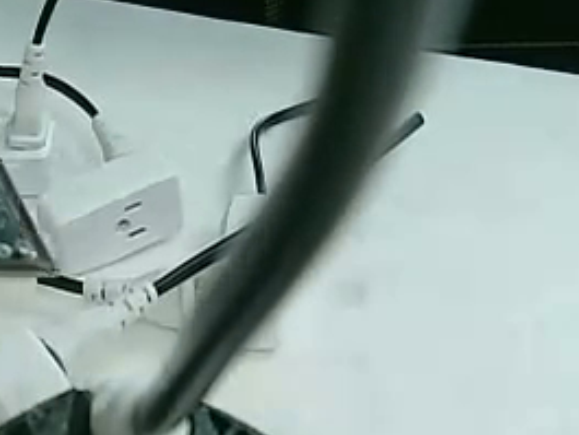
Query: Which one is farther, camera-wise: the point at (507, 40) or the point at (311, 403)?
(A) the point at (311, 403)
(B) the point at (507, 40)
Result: (B)
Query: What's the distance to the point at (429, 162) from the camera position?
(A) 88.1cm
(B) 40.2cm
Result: (B)
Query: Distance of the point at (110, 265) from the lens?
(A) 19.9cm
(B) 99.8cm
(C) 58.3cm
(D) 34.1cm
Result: (D)
